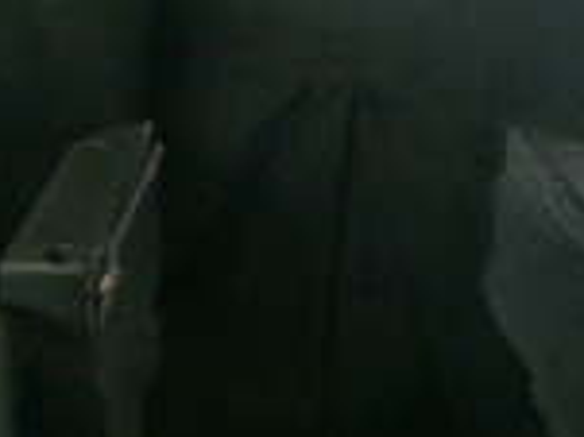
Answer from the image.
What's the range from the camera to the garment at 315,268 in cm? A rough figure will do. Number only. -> 14
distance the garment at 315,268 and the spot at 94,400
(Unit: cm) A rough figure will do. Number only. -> 7
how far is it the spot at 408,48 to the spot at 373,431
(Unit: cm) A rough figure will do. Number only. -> 6
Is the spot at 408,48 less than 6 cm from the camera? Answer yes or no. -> no
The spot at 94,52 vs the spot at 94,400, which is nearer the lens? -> spot at 94,400
